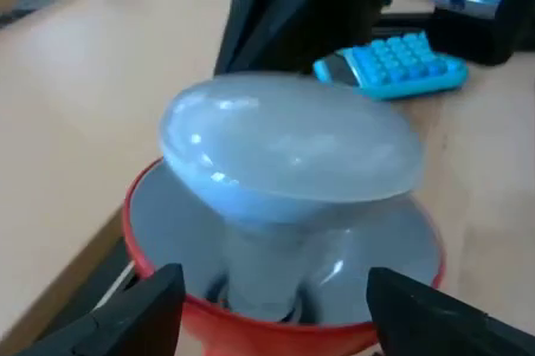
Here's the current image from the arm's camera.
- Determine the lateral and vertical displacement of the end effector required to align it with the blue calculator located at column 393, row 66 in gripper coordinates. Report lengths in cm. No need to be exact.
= right: 15, up: 7
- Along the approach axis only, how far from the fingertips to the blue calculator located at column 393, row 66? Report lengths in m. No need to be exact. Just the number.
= 0.35
